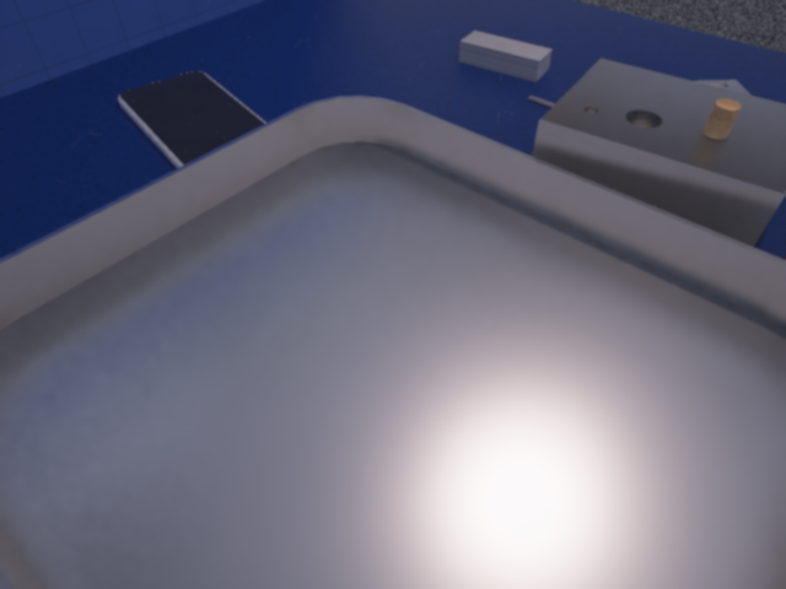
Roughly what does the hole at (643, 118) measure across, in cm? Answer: 2.1
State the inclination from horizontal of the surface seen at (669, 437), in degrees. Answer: 0
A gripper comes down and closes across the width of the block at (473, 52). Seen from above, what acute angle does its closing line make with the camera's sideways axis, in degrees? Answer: 56
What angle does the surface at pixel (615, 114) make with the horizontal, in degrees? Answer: 0
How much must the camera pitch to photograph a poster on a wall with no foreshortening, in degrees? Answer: 46
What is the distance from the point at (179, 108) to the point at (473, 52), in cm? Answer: 25.2
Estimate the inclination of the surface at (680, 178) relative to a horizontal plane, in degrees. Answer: 90
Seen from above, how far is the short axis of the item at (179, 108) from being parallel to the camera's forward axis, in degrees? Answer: 52
